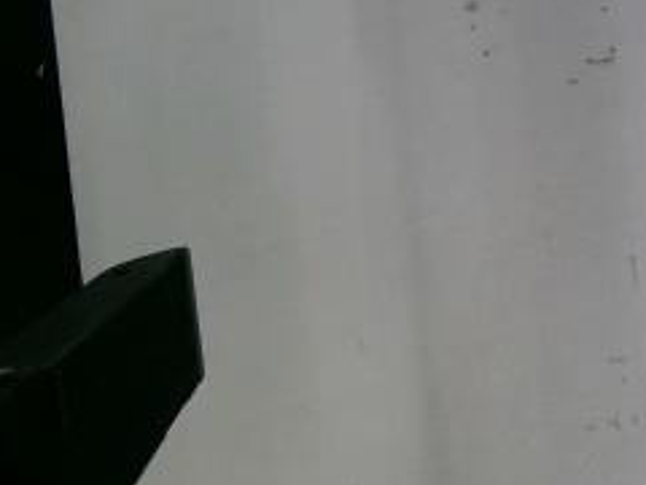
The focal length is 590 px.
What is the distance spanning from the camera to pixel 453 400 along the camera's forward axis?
0.812 ft

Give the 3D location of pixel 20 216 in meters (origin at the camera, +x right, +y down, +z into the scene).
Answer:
(-0.132, -0.012, 0.283)

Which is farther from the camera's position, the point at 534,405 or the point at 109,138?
the point at 109,138

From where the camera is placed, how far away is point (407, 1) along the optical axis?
0.260 metres

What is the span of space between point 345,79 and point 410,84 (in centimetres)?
2.9

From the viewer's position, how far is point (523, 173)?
0.250 meters

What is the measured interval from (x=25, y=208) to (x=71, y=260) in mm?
32

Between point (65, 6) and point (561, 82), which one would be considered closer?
point (561, 82)

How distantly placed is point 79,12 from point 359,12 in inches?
4.86

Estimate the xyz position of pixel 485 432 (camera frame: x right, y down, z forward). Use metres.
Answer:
(0.070, 0.082, 0.245)

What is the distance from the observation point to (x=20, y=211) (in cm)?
28.3

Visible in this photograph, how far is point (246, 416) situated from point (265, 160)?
0.110 m

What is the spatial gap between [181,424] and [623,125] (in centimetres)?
23.4

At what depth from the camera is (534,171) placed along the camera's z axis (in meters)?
0.250

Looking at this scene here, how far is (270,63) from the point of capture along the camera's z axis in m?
0.266

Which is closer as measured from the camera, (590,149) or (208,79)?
(590,149)

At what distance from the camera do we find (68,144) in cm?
27.4

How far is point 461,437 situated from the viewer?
0.246 meters

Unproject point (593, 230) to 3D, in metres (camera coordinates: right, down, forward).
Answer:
(0.120, -0.005, 0.245)

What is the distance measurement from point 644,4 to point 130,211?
25.0 centimetres

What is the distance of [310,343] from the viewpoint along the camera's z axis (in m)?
0.257
